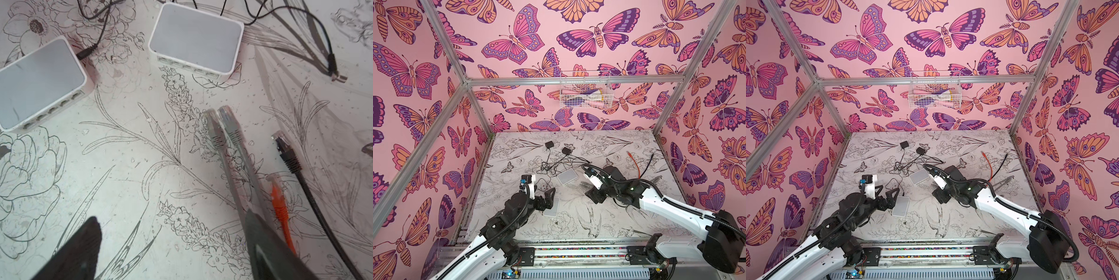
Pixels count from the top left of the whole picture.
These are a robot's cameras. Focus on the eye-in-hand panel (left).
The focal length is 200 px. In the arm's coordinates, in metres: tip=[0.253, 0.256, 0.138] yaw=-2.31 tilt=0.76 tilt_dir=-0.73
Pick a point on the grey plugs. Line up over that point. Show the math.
Grey plugs: pixel (215, 132)
Where the gripper would land: (172, 198)
Error right in the image: about 0.050 m
Error up in the image: about 0.066 m
Image right, in the arm's axes = (cos(yaw), sin(yaw)) = (cos(-2.31), sin(-2.31)) = (-0.674, -0.739)
Image up, in the arm's axes = (-sin(yaw), cos(yaw)) = (0.739, -0.674)
Move = error right * image right + error up * image up = 0.050 * (-0.674, -0.739) + 0.066 * (0.739, -0.674) = (0.015, -0.081) m
New position = tip + move = (0.253, 0.256) + (0.015, -0.081) = (0.268, 0.175) m
Distance to move = sqrt(0.015^2 + (-0.081)^2) = 0.082 m
Lined up to begin with (within 0.02 m)? 0.082 >= 0.02, so no
